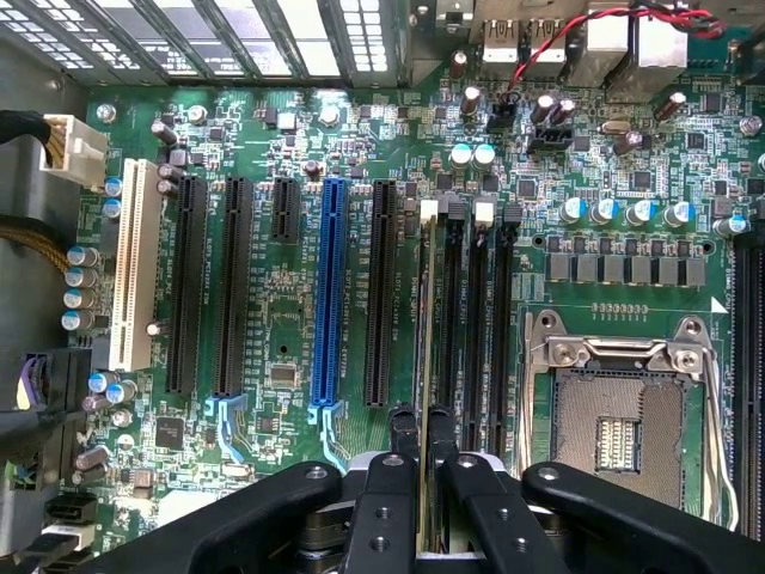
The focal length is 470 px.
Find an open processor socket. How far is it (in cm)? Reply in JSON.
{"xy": [614, 419], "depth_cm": 18.2}
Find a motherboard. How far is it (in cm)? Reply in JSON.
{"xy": [274, 359], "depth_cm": 19.6}
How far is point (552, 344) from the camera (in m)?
0.183
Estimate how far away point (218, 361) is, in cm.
19.0
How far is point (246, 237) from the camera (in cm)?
19.6
